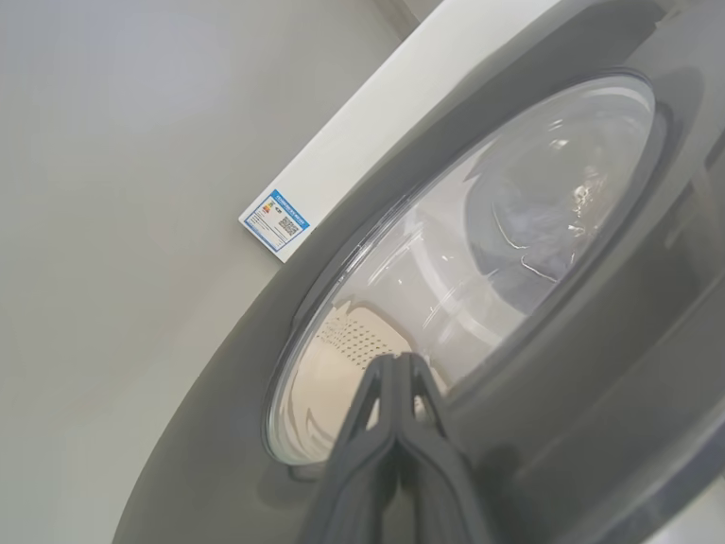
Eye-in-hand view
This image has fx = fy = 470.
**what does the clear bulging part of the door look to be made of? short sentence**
It looks like clear glass or transparent plastic.

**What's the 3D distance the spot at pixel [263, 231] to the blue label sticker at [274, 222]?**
About 0.03 meters.

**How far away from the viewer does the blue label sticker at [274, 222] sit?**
About 0.69 meters.

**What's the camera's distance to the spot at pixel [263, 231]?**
About 0.72 meters.

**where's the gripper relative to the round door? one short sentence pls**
The gripper is in front of the round door, overlapping its lower edge in the view.

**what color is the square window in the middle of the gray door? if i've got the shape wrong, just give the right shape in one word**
Round

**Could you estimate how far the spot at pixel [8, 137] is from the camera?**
About 0.58 meters.

